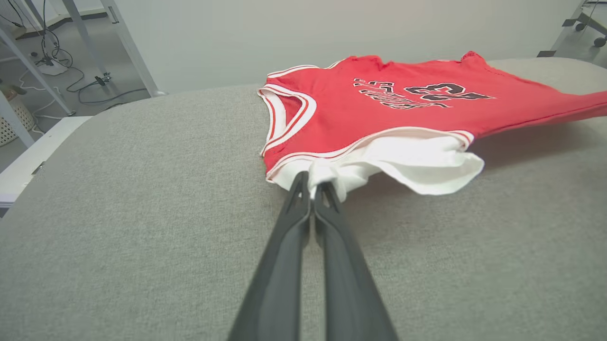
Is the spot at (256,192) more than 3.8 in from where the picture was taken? yep
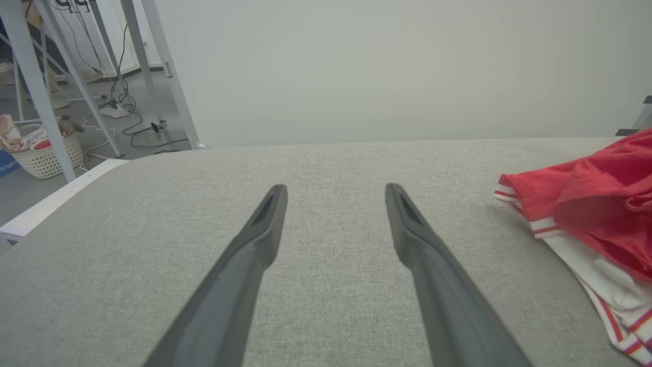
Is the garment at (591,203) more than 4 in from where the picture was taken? yep
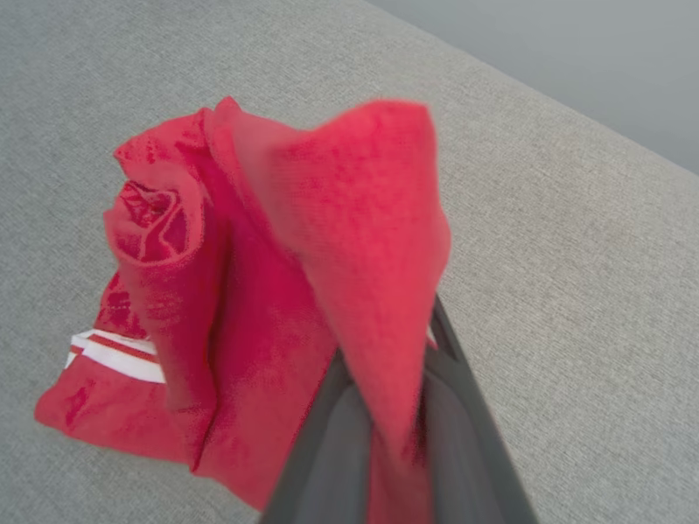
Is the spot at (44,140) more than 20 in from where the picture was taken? nope
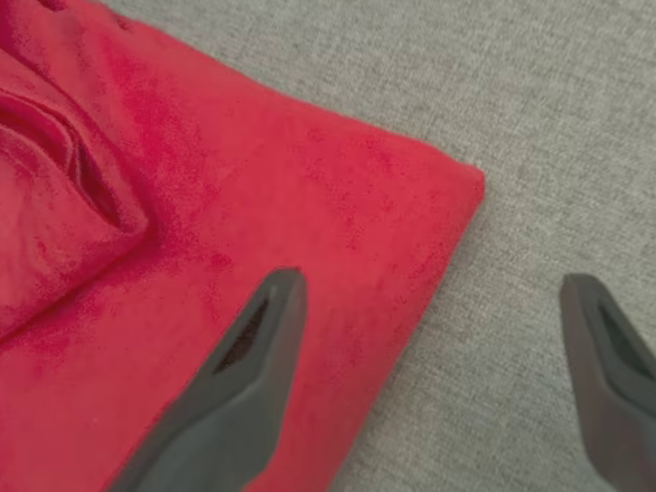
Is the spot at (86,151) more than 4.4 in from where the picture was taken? yep
